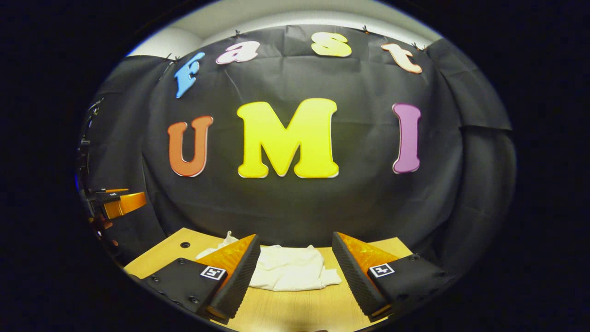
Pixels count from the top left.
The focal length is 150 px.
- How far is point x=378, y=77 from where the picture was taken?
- ~44.1 cm
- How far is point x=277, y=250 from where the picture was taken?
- ~52.6 cm
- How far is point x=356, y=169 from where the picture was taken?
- ~48.1 cm
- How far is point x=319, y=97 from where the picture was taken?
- ~47.6 cm
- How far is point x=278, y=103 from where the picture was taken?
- ~49.5 cm
